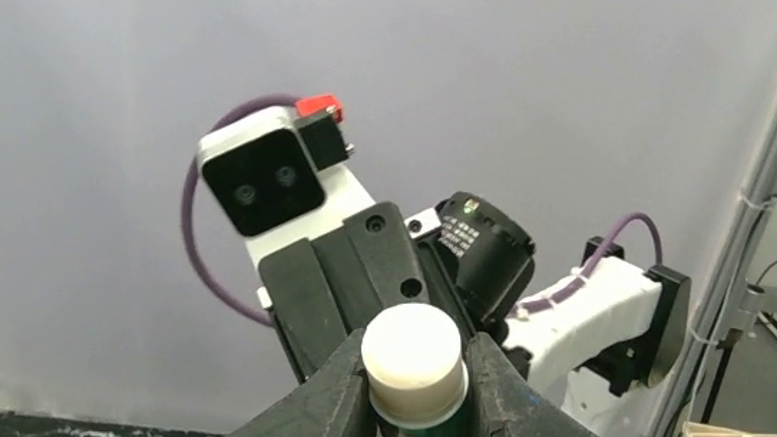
A grasp on the small white cap at column 409, row 341 requires a jaw opening of about 0.7 inches.
